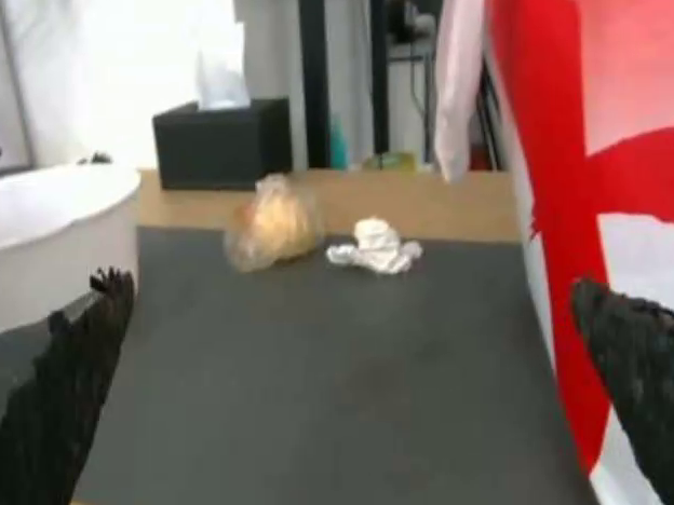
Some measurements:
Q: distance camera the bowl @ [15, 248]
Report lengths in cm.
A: Around 40.4 cm.
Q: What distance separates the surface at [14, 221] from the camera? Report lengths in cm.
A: About 57.9 cm.
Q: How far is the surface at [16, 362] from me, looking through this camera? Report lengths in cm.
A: Roughly 8.3 cm from the viewpoint.
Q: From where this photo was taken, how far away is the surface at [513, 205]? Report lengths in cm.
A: About 69.7 cm.
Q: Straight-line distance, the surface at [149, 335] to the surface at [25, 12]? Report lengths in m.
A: Around 0.864 m, point to point.
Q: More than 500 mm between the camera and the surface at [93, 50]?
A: Yes.
